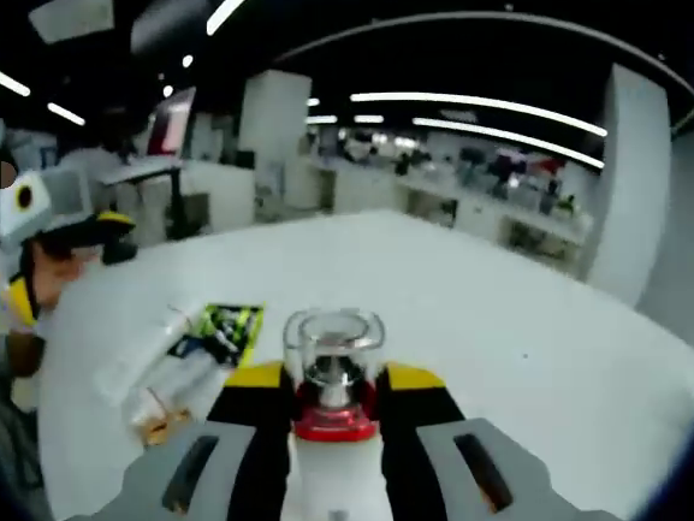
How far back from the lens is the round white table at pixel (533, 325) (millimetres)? 393 millimetres.
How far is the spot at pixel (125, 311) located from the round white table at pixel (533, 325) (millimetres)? 729 millimetres.
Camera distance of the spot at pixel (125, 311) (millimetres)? 291 millimetres.
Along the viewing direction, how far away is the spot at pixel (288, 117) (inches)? 158.6 inches.
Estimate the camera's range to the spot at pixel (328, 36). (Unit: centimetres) 251.4 centimetres.
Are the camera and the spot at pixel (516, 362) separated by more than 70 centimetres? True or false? False.
